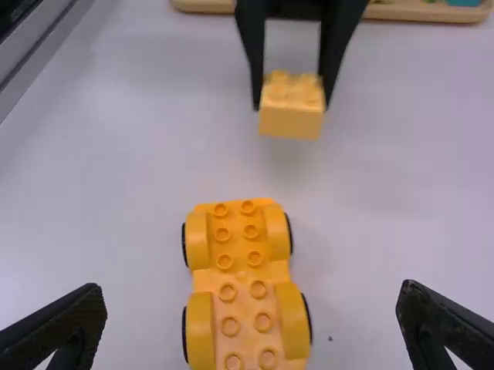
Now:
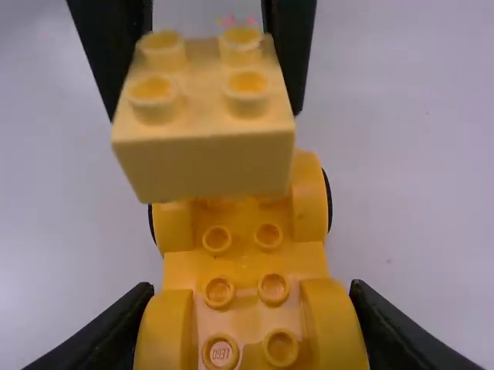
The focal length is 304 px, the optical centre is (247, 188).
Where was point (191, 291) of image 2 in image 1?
[211, 293]
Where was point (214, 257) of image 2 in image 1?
[223, 272]
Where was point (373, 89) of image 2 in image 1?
[333, 148]
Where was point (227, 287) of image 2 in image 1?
[232, 289]
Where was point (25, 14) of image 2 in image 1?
[70, 76]
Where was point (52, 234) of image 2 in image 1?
[112, 254]
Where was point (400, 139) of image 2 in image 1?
[348, 188]
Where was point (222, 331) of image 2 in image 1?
[230, 314]
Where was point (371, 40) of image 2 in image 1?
[336, 106]
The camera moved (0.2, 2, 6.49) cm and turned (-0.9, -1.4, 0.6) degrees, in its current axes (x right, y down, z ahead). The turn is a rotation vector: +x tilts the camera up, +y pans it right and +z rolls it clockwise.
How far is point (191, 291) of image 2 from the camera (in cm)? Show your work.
Match in image 1: (211, 293)
Lens distortion: small
Corrected for the turn = (211, 293) rotated by (0.9, 1.4, -0.6) degrees = (220, 288)
Parallax in x = 220 - 191 = 29 px
Pixels from centre = 220 - 247 = -27 px
Depth = (focal length · move right - pixels from centre · move ahead) / parallax = (304 · 0.2 - (-27) · 6.49) / 29 = (60.8 - (-175.23)) / 29 = 236.03 / 29 = 8.1 cm
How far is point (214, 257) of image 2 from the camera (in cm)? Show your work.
Match in image 1: (223, 272)
Lens distortion: small
Corrected for the turn = (223, 272) rotated by (0.9, 1.4, -0.6) degrees = (231, 267)
Parallax in x = 231 - 214 = 17 px
Pixels from centre = 231 - 247 = -16 px
Depth = (focal length · move right - pixels from centre · move ahead) / parallax = (304 · 0.2 - (-16) · 6.49) / 17 = (60.8 - (-103.84)) / 17 = 164.64 / 17 = 9.7 cm
